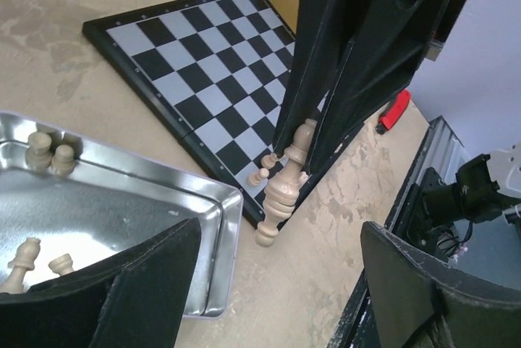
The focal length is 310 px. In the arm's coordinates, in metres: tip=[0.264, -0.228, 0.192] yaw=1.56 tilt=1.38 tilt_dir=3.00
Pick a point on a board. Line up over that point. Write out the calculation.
Board: pixel (200, 54)
Going straight down, the gripper lands at: (266, 234)
Offset right in the picture ≈ -0.025 m
Offset up in the picture ≈ 0.253 m
Picture right, in the arm's axes = (cos(yaw), sin(yaw)) = (cos(1.56), sin(1.56)) = (0.011, 1.000)
Picture up, in the arm's axes = (-sin(yaw), cos(yaw)) = (-1.000, 0.011)
Move = offset right × picture right + offset up × picture up = -0.025 × (0.011, 1.000) + 0.253 × (-1.000, 0.011) = (-0.253, -0.022) m
New position = tip + move = (0.264, -0.228) + (-0.253, -0.022) = (0.011, -0.250) m
Distance to move = √((-0.253)² + (-0.022)²) = 0.254 m
Lined up already (within 0.02 m)? 0.254 ≥ 0.02, so no
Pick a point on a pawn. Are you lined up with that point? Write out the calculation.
Pawn: pixel (62, 162)
Going straight down, the gripper lands at: (266, 234)
Offset right in the picture ≈ -0.109 m
Offset up in the picture ≈ 0.077 m
Picture right, in the arm's axes = (cos(yaw), sin(yaw)) = (cos(1.56), sin(1.56)) = (0.011, 1.000)
Picture up, in the arm's axes = (-sin(yaw), cos(yaw)) = (-1.000, 0.011)
Move = offset right × picture right + offset up × picture up = -0.109 × (0.011, 1.000) + 0.077 × (-1.000, 0.011) = (-0.078, -0.108) m
New position = tip + move = (0.264, -0.228) + (-0.078, -0.108) = (0.186, -0.336) m
Distance to move = √((-0.078)² + (-0.108)²) = 0.133 m
Lined up (within 0.02 m)? 0.133 ≥ 0.02, so no
